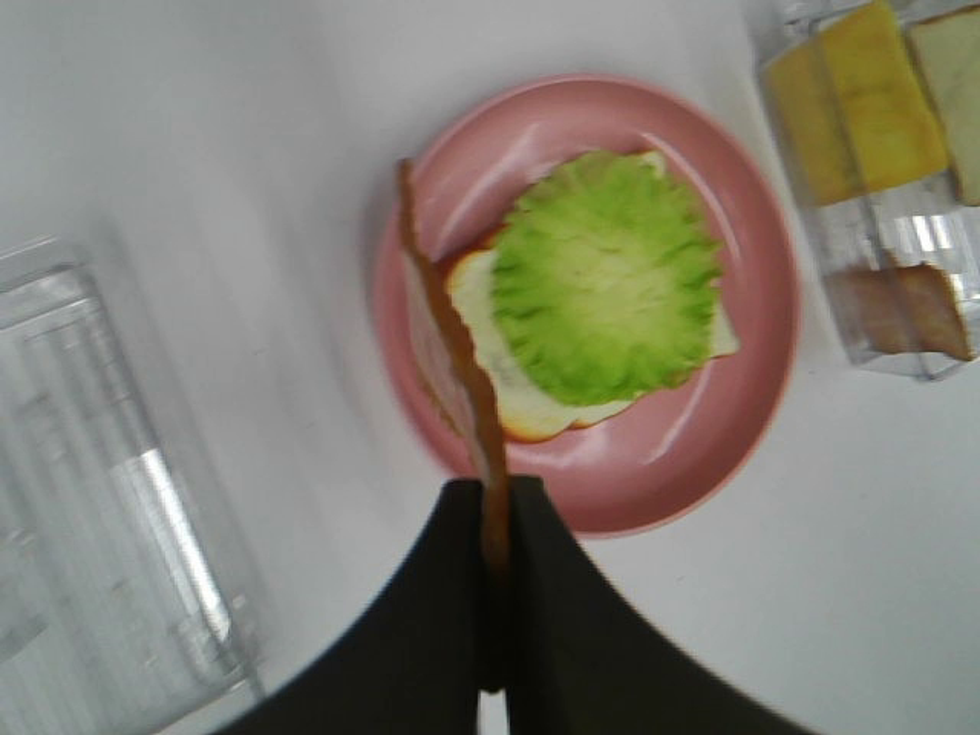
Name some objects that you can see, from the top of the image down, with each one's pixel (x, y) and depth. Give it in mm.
yellow sponge block: [856, 114]; 349 mm
clear plastic container: [861, 244]; 372 mm
green lettuce: [607, 267]; 341 mm
pink plate: [654, 461]; 368 mm
clear plastic container: [124, 573]; 312 mm

